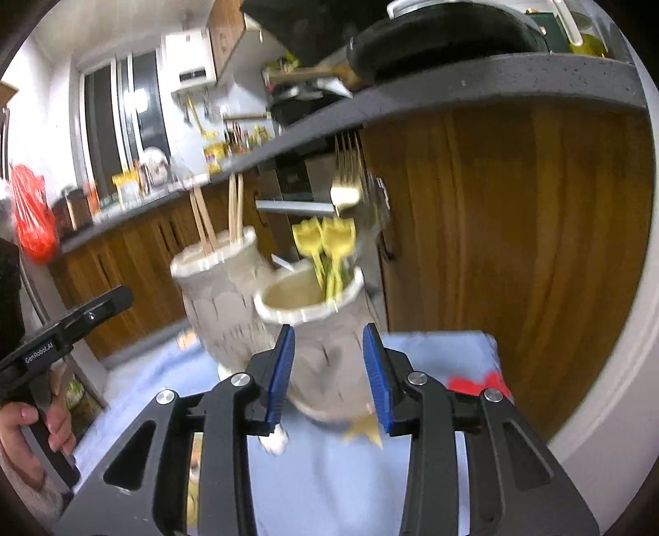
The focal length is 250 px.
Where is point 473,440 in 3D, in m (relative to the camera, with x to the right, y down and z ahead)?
(0.046, 0.053, 0.056)

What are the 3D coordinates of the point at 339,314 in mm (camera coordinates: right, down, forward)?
(8, 26, 148)

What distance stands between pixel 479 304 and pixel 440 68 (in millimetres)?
318

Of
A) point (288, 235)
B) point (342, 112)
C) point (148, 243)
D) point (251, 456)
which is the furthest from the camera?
point (148, 243)

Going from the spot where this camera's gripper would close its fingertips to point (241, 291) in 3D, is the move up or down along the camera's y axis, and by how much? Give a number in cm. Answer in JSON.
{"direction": "up", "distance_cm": 2.1}

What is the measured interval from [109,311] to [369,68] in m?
0.391

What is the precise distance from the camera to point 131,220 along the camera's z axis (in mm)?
991

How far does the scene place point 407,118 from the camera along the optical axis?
0.293m

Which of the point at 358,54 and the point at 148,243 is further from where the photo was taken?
the point at 148,243

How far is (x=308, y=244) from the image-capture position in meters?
0.202

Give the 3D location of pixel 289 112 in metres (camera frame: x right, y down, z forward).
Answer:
(-0.144, -0.612, 0.840)

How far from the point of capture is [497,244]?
0.867ft

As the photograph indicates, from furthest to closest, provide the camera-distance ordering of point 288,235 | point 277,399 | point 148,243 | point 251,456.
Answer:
point 148,243 → point 288,235 → point 251,456 → point 277,399

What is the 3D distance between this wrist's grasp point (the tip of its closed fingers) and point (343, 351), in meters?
0.030

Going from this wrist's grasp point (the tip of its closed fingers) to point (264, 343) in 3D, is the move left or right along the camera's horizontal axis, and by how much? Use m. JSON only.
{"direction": "left", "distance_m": 0.045}

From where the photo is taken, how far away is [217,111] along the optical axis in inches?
58.15

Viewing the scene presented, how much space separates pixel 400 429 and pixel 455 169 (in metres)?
0.307

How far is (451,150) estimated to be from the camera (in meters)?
0.265

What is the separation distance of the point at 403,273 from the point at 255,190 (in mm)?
728

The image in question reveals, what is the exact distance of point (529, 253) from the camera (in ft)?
0.743

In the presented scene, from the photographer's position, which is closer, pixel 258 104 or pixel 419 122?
pixel 419 122

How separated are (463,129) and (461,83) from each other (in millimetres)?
62

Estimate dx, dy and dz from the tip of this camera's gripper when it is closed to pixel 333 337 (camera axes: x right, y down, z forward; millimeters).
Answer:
(3, 4, 22)

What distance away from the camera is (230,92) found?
140.9 centimetres

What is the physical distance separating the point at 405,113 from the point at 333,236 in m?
0.236

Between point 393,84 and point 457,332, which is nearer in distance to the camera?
point 393,84

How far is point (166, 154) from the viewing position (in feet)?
4.852
